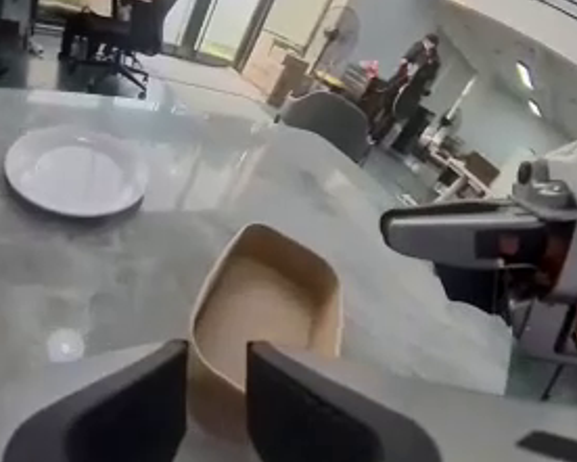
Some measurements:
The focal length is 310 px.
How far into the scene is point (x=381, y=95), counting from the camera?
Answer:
391.2 cm
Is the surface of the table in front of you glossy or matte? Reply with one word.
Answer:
Glossy
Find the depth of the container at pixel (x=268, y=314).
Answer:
29.3 cm
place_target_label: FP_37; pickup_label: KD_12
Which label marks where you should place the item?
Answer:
FP_37
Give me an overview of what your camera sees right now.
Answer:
A shiny grey table holds a round white plate on the left and an empty tan, open-topped box near the middle. Your dark gripper fingers are at the bottom edge, and part of another robotic arm or gripper is on the right. Behind the table is a room with chairs, a fan, ceiling lights and a person in dark clothes.
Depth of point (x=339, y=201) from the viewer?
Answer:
55.9 cm
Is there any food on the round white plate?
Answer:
No, the plate is empty.
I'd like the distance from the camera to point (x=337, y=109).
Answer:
128.6 cm
